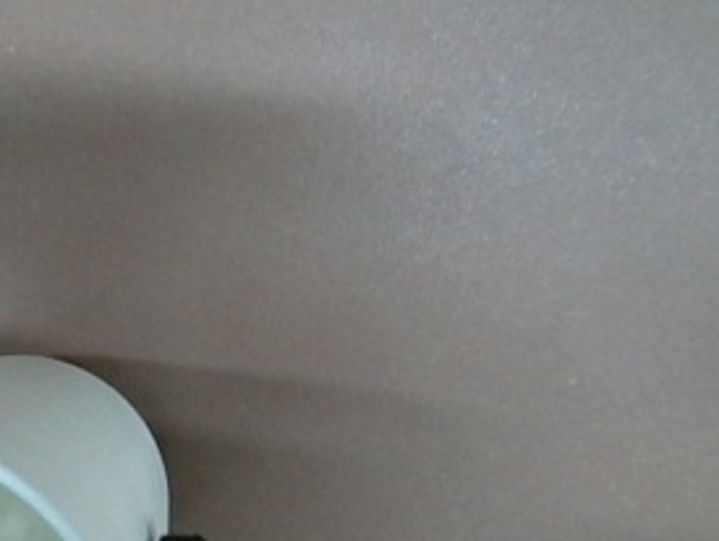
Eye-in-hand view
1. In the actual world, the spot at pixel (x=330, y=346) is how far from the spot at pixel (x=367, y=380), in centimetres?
1.0 cm
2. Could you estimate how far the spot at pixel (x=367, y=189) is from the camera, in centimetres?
20.3 cm
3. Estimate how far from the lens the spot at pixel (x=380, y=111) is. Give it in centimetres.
20.1 cm
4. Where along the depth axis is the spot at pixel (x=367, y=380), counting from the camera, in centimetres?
20.8 cm
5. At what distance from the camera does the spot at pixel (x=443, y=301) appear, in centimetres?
20.7 cm
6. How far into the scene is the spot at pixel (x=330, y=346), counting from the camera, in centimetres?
20.6 cm
